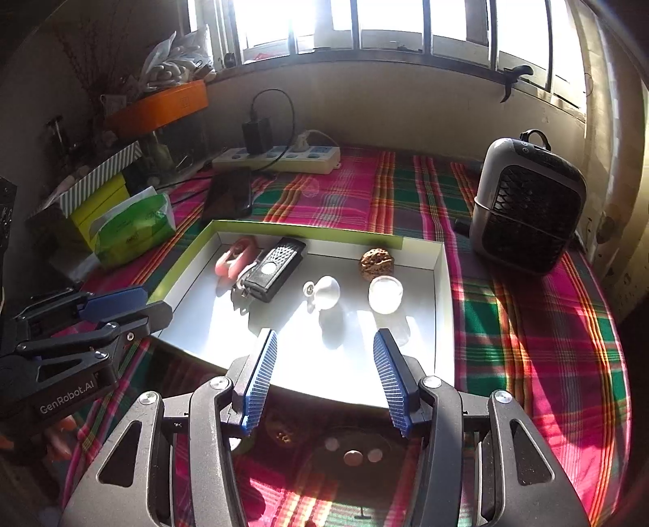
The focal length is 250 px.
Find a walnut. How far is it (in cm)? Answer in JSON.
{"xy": [377, 262], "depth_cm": 20.6}
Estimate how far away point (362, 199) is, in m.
0.326
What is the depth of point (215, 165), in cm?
44.6
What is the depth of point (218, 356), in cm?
18.2
